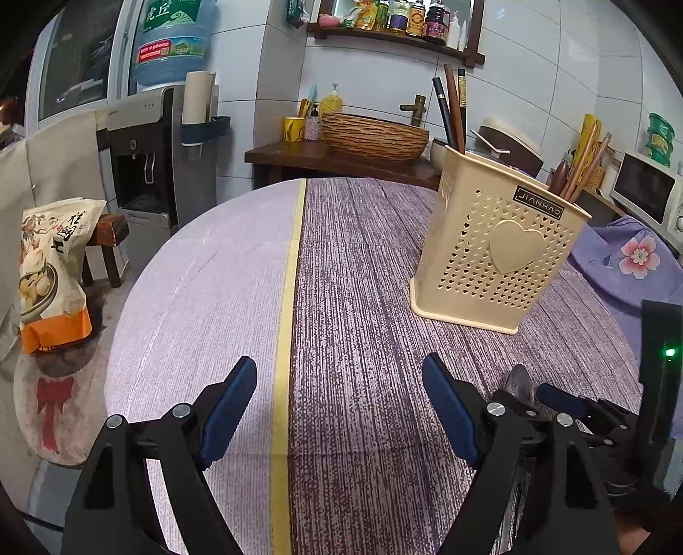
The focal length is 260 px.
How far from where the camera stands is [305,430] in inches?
5.93

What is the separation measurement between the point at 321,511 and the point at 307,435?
0.172 feet

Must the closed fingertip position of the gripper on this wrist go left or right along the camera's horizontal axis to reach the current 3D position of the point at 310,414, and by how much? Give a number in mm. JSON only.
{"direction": "left", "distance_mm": 21}

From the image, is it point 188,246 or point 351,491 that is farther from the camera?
point 188,246

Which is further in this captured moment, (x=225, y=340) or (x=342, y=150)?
(x=342, y=150)

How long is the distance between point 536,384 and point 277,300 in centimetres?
26.9

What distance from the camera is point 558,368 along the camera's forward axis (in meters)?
0.207

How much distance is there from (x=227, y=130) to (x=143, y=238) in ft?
1.602

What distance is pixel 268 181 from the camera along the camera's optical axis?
0.869 m

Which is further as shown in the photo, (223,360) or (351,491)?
(223,360)

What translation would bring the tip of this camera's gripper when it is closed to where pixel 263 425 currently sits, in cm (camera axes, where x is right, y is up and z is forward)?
(-5.0, -5.5, 1.8)

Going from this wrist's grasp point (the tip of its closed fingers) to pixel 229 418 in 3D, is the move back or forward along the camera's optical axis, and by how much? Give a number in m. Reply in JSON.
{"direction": "back", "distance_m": 0.052}

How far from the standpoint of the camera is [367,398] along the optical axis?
175 millimetres

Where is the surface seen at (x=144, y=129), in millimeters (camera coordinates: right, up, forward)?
(-585, 468, 503)

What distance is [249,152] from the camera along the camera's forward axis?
747 millimetres

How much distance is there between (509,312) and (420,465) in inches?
6.98

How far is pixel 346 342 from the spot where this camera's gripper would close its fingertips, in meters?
0.084

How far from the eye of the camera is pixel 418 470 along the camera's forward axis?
13.4cm

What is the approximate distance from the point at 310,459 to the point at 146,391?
0.423ft

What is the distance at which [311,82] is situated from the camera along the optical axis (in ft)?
3.021

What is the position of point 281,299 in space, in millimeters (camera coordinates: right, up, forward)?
(-56, -11, 241)

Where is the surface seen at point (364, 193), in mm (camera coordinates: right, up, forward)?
(46, 185, 491)

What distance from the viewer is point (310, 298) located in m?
0.248

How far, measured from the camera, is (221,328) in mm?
203

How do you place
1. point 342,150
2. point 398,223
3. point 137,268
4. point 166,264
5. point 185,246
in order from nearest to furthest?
1. point 166,264
2. point 185,246
3. point 398,223
4. point 342,150
5. point 137,268

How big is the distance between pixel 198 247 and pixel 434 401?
0.303m

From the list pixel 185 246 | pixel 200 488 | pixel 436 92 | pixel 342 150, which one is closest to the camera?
pixel 200 488
